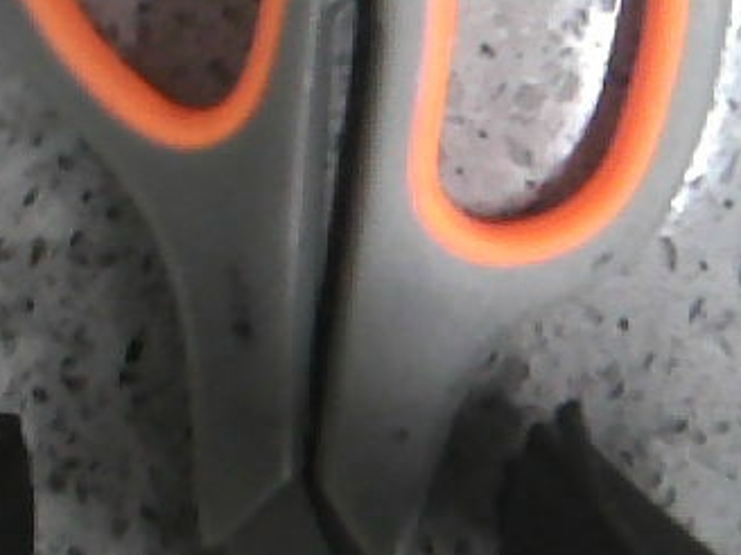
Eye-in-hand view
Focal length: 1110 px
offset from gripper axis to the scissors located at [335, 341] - Right by 0.007 m, up by 0.014 m.
